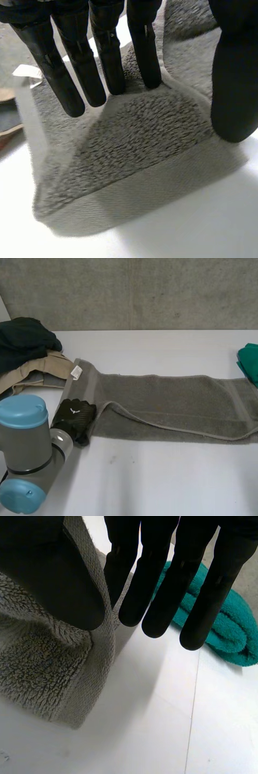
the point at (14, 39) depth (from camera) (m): 0.581
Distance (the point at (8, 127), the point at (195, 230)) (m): 0.222
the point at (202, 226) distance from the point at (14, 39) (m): 0.644
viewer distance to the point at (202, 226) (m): 0.138
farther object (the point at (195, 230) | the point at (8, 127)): point at (8, 127)
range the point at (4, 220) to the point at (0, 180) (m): 0.054
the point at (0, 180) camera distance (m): 0.229
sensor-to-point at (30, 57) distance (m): 0.610
